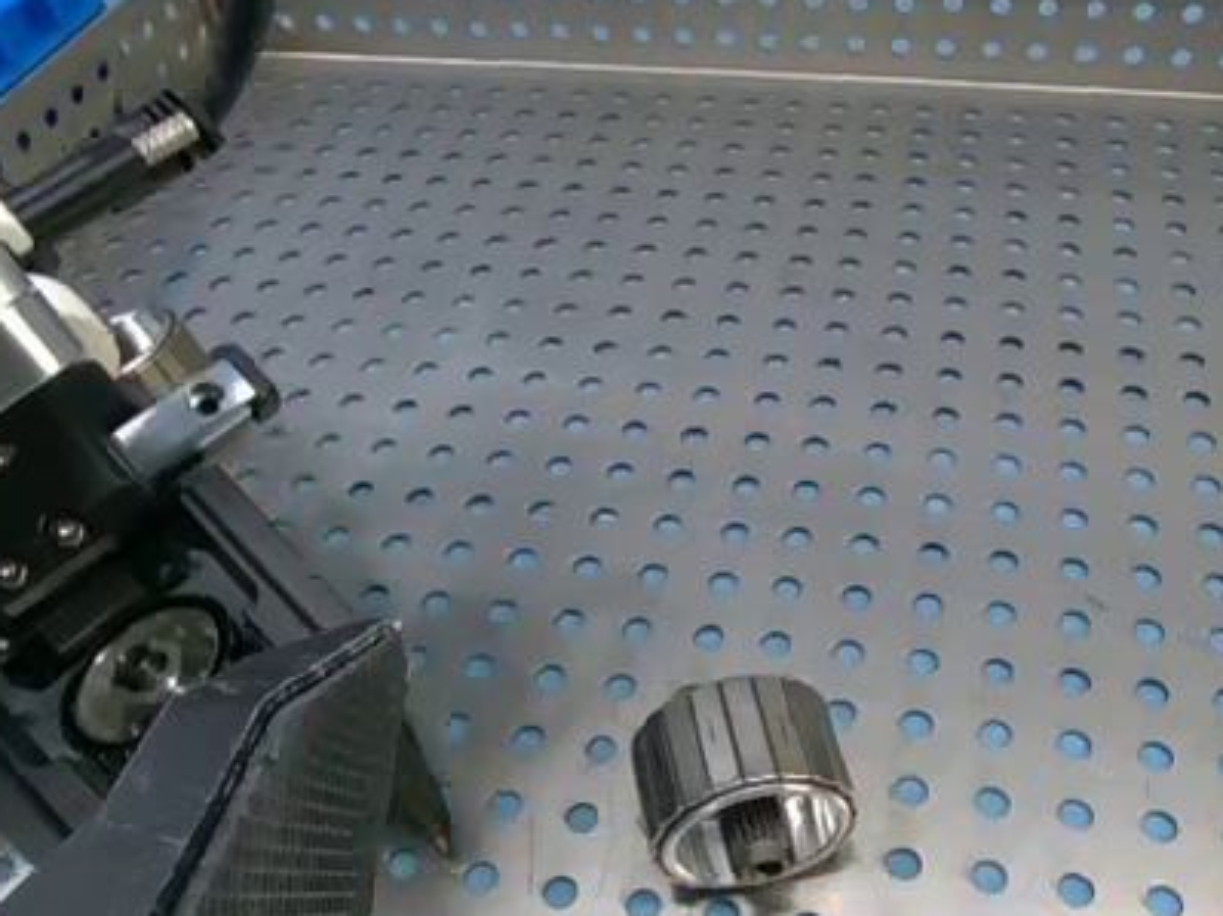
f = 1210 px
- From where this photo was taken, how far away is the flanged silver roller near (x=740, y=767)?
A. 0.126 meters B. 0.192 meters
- B. 0.192 meters
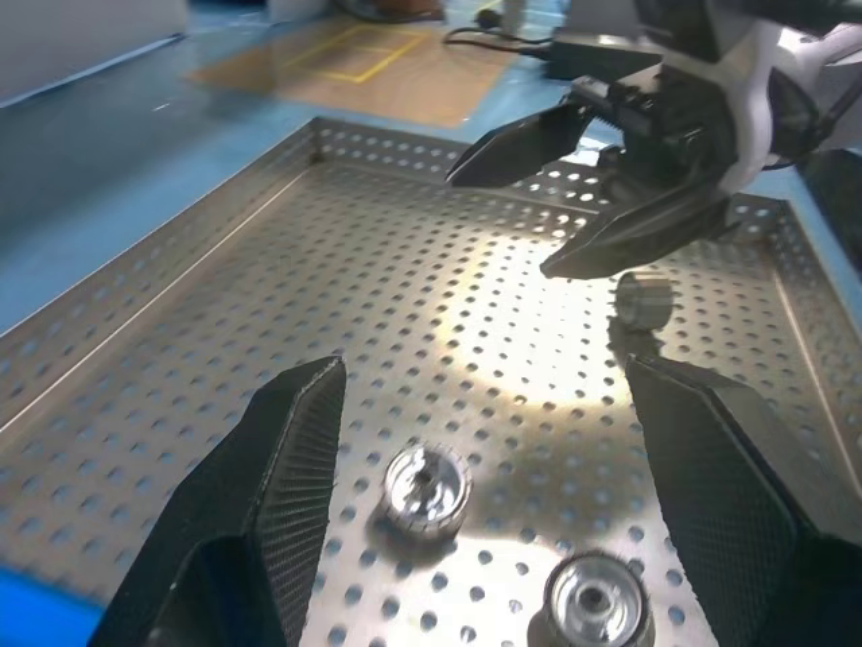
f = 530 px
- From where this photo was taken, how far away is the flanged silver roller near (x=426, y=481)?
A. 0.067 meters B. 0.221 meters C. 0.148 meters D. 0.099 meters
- B. 0.221 meters
